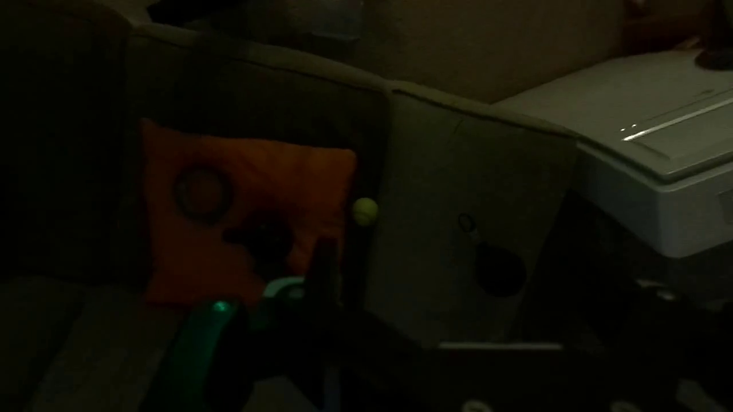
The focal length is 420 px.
how far apart the orange pillow at pixel (189, 266) and pixel (386, 138)
Answer in centimetres. Round it. It may not be in the frame, in which case answer 'absent'.
=> 48 centimetres
How far is pixel (36, 200) from pixel (554, 148), in centimetres? Round it.
=> 104 centimetres
Does pixel (683, 139) sit beyond the 45 centimetres mark from the camera?
=> yes
